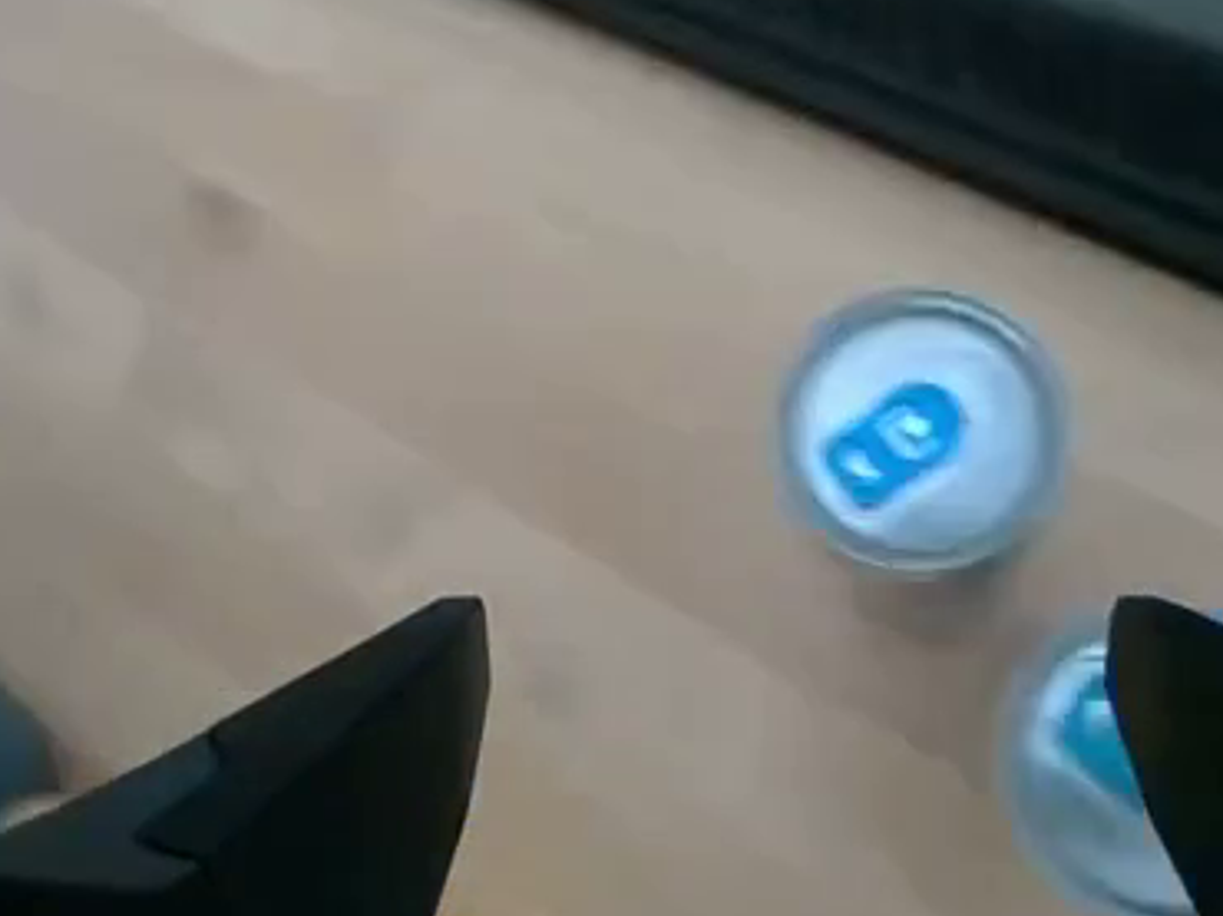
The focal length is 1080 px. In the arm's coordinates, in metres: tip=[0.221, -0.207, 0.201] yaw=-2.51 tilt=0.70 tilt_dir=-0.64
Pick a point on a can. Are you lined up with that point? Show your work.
Can: pixel (927, 401)
Spot straight below the gripper: (908, 722)
Gap right in the image ≈ 0.013 m
Gap up in the image ≈ 0.049 m
Image right, in the arm's axes = (cos(yaw), sin(yaw)) = (cos(-2.51), sin(-2.51)) = (-0.807, -0.590)
Image up, in the arm's axes = (-sin(yaw), cos(yaw)) = (0.590, -0.807)
Move = gap right · image right + gap up · image up = 0.013 · (-0.807, -0.590) + 0.049 · (0.590, -0.807) = (0.018, -0.047) m
Goal = tip + move = (0.221, -0.207) + (0.018, -0.047) = (0.239, -0.254) m
Distance to move = √(0.018² + (-0.047)²) = 0.050 m
Lined up (within 0.02 m)? 0.050 ≥ 0.02, so no
